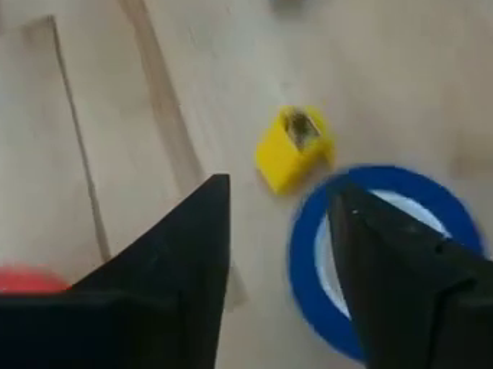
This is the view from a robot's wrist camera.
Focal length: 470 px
Answer true or false: in the wrist camera view, the gripper is to the left of the blue tape roll. true
Seen from the wrist camera, if a straight sideways move brings the gripper against the blue tape roll, which side of the blue tape roll, right or left, gets touched? left
